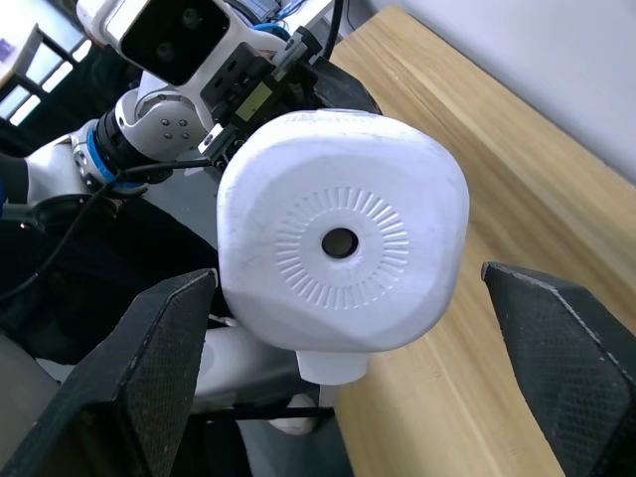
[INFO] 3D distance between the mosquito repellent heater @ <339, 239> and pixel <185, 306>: 3.7 centimeters
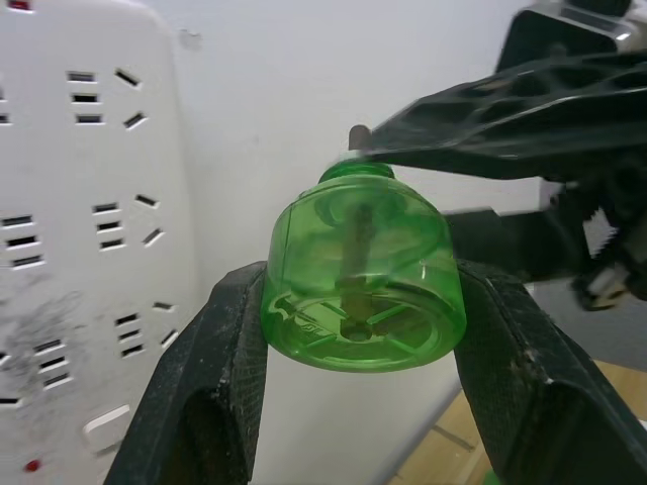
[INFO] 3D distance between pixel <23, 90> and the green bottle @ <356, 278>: 11.6 centimeters
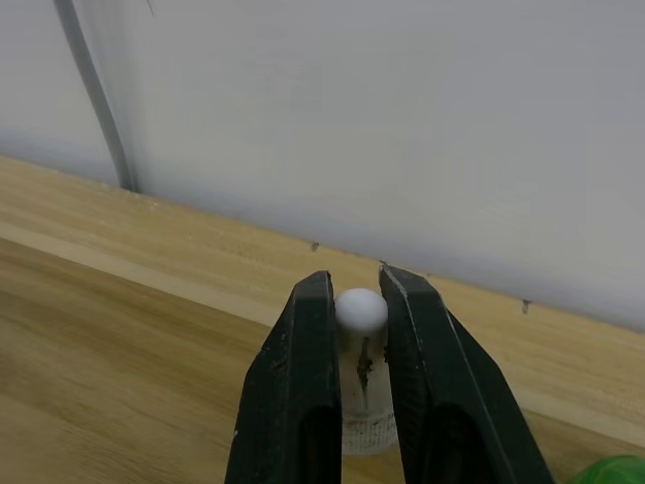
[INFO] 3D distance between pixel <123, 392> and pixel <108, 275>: 7.3 centimeters
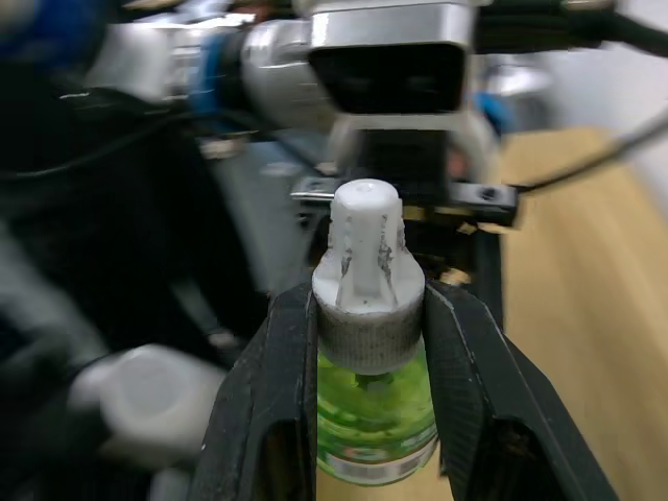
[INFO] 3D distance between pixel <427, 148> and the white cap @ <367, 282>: 6.9 centimeters
